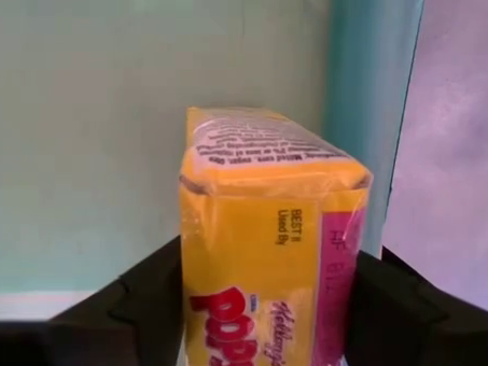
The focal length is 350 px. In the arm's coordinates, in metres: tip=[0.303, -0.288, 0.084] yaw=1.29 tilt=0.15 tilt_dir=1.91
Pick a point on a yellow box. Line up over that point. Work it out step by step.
Yellow box: at (259, 248)
Where the gripper would land: (259, 251)
Gap right in the picture: about -0.008 m
Gap up in the picture: about 0.016 m
Picture right, in the arm's axes = (cos(yaw), sin(yaw)) = (cos(1.29), sin(1.29)) = (0.277, 0.961)
Picture up, in the arm's axes = (-sin(yaw), cos(yaw)) = (-0.961, 0.277)
Move = gap right * picture right + gap up * picture up = -0.008 * (0.277, 0.961) + 0.016 * (-0.961, 0.277) = (-0.018, -0.003) m
Target = tip + move = (0.303, -0.288) + (-0.018, -0.003) = (0.285, -0.291) m
Length of the move = sqrt((-0.018)^2 + (-0.003)^2) = 0.018 m
Lined up to begin with (within 0.02 m)? 0.018 < 0.02, so yes
